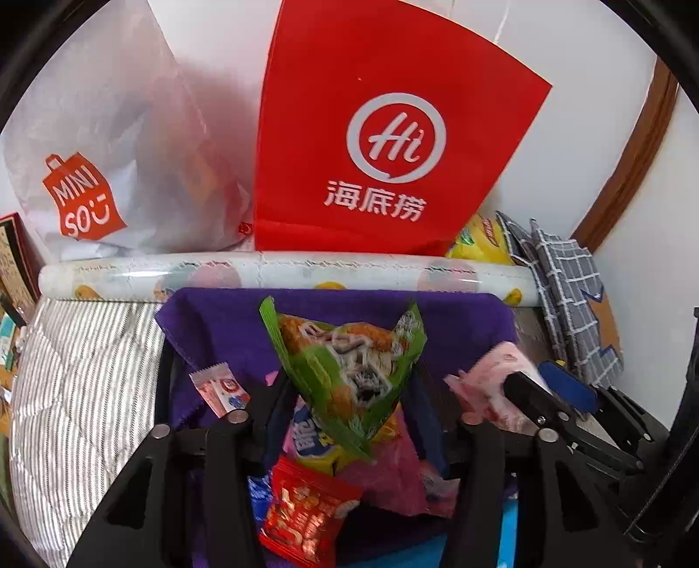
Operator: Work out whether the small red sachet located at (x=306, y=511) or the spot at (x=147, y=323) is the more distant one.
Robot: spot at (x=147, y=323)
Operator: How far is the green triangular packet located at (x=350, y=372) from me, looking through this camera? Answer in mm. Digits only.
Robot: 100
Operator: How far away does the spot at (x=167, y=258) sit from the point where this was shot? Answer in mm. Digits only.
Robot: 189
